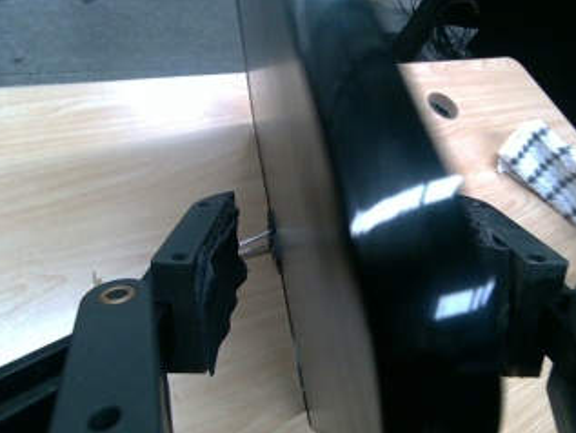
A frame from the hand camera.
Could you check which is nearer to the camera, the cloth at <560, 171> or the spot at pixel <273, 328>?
The spot at pixel <273, 328>, by the look of it.
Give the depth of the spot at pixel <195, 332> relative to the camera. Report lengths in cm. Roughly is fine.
I'd say 8 cm.
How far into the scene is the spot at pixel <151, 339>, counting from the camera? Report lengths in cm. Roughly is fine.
6 cm or so.
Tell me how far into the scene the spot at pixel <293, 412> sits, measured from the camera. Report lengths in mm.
The depth is 298 mm.
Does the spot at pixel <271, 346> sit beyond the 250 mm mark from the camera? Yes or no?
Yes
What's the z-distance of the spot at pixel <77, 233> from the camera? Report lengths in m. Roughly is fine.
0.31 m, roughly.
